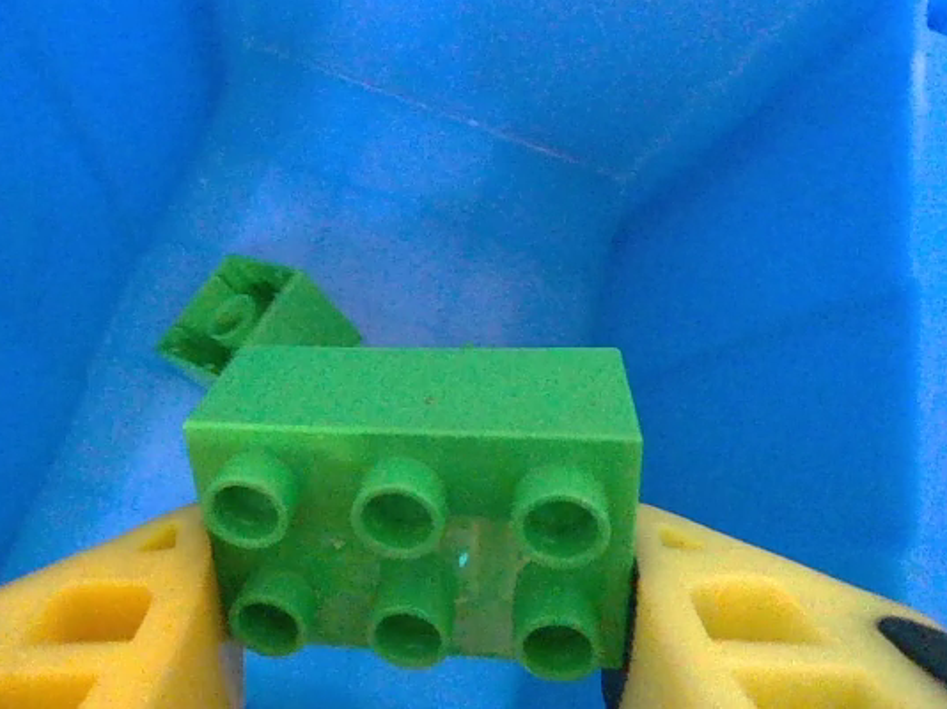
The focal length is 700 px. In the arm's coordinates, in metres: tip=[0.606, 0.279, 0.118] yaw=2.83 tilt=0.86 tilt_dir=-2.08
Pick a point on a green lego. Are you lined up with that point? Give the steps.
Green lego: pixel (422, 506)
Going straight down, the gripper lands at: (419, 548)
Offset right in the picture ≈ -0.004 m
Offset up in the picture ≈ 0.004 m
Picture right, in the arm's axes = (cos(yaw), sin(yaw)) = (cos(2.83), sin(2.83)) = (-0.952, 0.307)
Picture up, in the arm's axes = (-sin(yaw), cos(yaw)) = (-0.307, -0.952)
Move = offset right * picture right + offset up * picture up = -0.004 * (-0.952, 0.307) + 0.004 * (-0.307, -0.952) = (0.003, -0.005) m
Target = tip + move = (0.606, 0.279) + (0.003, -0.005) = (0.609, 0.274) m
Distance to move = sqrt(0.003^2 + (-0.005)^2) = 0.006 m
Lined up (within 0.02 m)? 0.006 < 0.02, so yes
